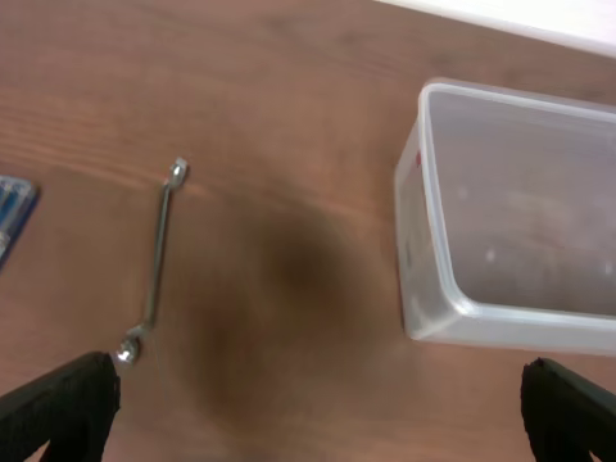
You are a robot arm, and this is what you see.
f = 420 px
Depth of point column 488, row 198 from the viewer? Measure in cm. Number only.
39.2
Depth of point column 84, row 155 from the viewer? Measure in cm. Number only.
34.9
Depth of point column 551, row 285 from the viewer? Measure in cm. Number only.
35.5
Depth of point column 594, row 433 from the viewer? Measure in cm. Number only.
6.9
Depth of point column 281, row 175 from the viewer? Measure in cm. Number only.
37.0
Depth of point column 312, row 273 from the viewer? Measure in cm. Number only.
32.7
